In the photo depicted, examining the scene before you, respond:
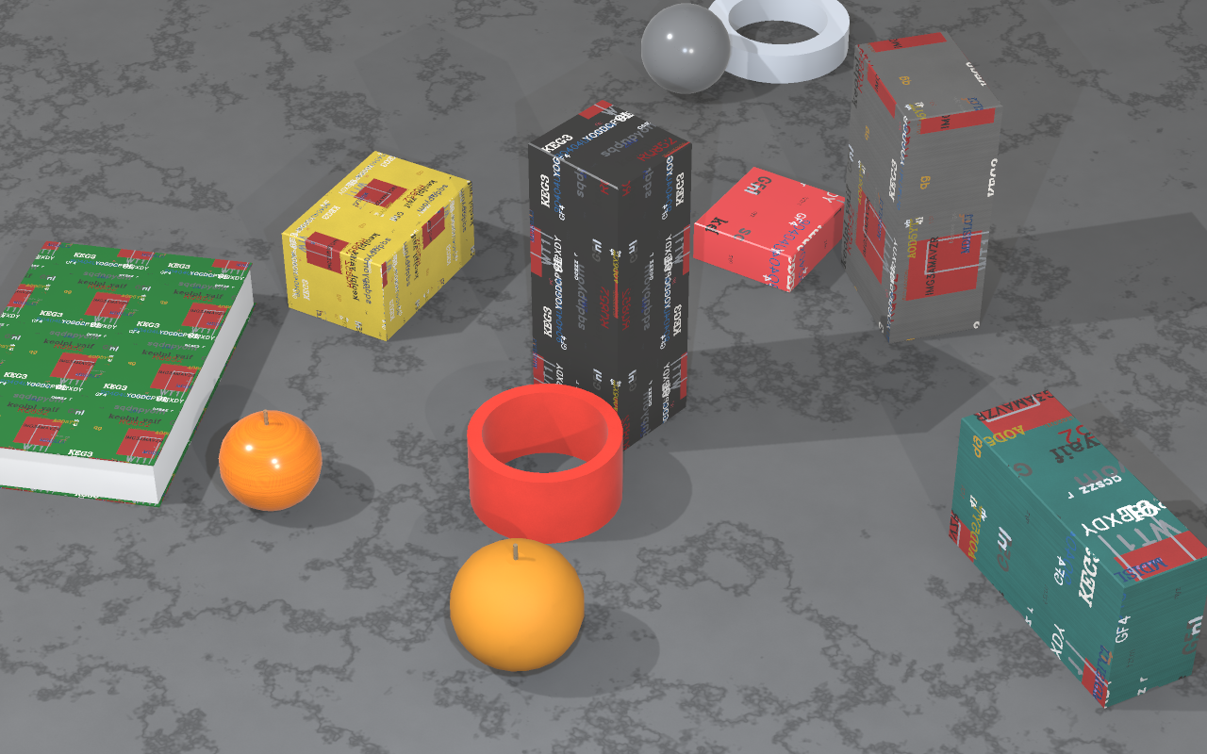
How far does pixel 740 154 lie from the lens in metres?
1.888

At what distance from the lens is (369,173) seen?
1759mm

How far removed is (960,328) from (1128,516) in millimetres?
307

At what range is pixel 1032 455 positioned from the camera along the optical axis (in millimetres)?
1479

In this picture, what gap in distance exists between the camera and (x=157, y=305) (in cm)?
168.9

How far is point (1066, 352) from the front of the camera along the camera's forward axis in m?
1.704

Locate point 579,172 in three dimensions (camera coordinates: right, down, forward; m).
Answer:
(-0.014, -0.118, 1.515)

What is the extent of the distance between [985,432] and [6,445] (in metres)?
0.586

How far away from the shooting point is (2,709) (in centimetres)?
145.2

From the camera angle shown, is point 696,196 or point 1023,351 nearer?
point 1023,351

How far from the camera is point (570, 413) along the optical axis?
5.255 ft

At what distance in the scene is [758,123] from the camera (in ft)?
6.299

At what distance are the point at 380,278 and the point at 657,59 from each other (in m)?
0.342

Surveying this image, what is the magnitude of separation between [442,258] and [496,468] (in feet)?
0.829

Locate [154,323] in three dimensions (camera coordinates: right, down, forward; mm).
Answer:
(-288, -34, 1674)

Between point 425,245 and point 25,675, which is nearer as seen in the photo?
point 25,675

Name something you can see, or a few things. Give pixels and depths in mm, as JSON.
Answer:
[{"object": "ball", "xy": [686, 48], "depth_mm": 1906}, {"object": "box", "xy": [1079, 548], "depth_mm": 1424}]

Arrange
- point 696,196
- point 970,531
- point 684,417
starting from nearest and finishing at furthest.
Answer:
point 970,531 → point 684,417 → point 696,196
